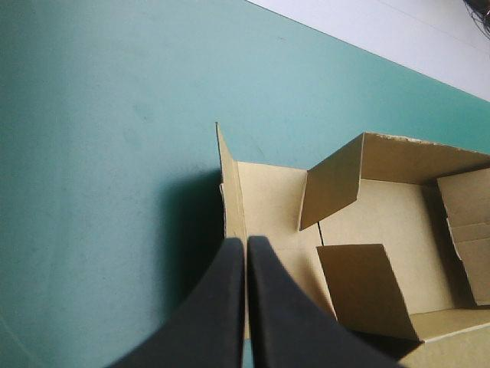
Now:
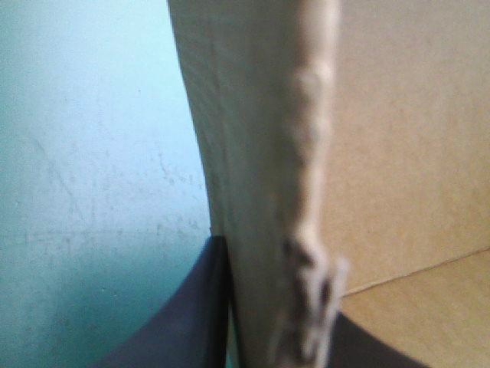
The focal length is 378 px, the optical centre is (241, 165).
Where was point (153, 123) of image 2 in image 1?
[321, 140]
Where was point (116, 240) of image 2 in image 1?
hidden
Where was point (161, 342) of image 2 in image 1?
on the gripper
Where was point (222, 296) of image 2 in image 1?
on the gripper
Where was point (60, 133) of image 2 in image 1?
[273, 142]
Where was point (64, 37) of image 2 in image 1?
[264, 73]
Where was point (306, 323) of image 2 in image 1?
on the gripper
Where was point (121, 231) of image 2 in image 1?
hidden
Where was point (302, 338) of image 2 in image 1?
on the gripper
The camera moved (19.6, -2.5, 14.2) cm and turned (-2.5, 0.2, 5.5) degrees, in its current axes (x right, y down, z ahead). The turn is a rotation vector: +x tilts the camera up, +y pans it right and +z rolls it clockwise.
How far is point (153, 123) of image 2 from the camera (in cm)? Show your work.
Same point in image 1: (321, 140)
Lens distortion: small
Without the rotation = (321, 140) rotated by (2.5, -0.2, -5.5) degrees = (316, 116)
Disparity in x = 316 - 153 = 163 px
Pixels from centre = 316 - 241 = 75 px
Depth = (focal length · move right - pixels from centre · move ahead) / disparity = (378 · 19.6 - 75 · 14.2) / 163 = (7408.8 - 1065) / 163 = 6343.8 / 163 = 38.9 cm
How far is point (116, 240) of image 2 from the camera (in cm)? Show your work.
Same point in image 1: hidden, so can't triangulate
Depth ≈ 32.1 cm
